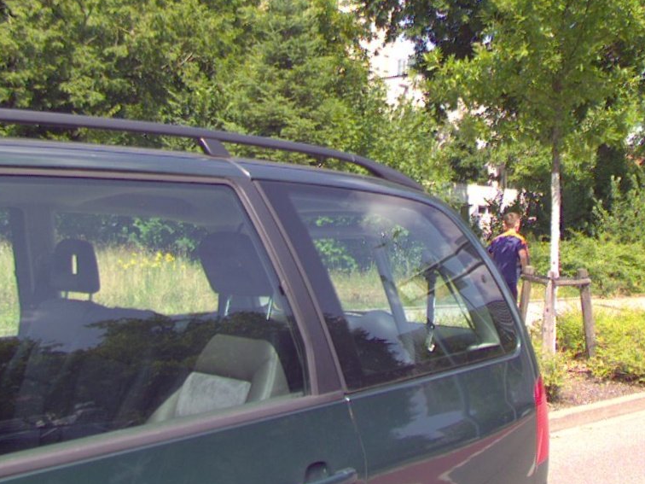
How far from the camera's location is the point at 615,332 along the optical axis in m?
9.76

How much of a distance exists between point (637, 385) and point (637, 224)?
49.6ft

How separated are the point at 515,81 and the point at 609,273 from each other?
1320 cm

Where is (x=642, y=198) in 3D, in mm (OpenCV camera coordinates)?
(8464, -1106, 23164)

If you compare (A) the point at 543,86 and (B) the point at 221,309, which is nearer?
(B) the point at 221,309

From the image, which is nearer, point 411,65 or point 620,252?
point 411,65

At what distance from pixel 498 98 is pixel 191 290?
758cm

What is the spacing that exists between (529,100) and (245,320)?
6231 mm

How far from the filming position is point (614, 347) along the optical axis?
8.89m

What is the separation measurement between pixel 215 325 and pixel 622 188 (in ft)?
81.7

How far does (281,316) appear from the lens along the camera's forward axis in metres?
3.70

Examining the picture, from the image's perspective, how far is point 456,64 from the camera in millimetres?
8713

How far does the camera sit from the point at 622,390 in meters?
8.53

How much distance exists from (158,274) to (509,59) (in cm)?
785

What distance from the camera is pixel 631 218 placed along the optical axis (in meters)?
23.0

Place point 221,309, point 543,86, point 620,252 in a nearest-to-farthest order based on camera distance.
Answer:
point 221,309, point 543,86, point 620,252

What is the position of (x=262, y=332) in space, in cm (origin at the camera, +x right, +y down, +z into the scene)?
(-28, 39, 378)

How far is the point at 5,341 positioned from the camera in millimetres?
3132

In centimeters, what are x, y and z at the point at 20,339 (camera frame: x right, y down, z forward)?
(-113, 35, 310)

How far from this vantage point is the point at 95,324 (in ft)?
10.8

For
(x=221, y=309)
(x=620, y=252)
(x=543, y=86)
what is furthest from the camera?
(x=620, y=252)

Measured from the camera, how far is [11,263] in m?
1.60
